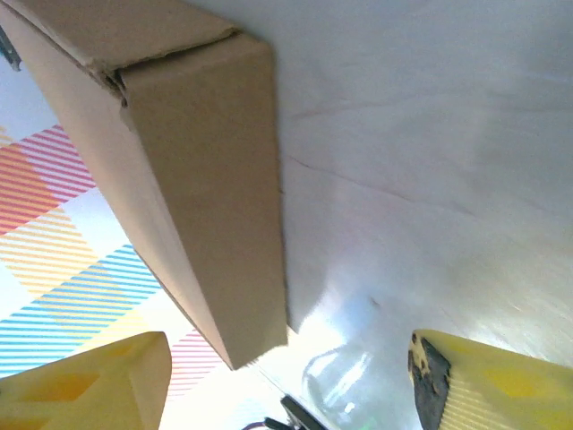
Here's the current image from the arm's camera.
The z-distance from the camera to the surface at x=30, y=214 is 0.428 m.
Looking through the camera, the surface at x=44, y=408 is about 0.059 m away.
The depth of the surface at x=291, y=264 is 0.168 m.
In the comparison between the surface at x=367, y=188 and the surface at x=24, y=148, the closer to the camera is the surface at x=367, y=188.
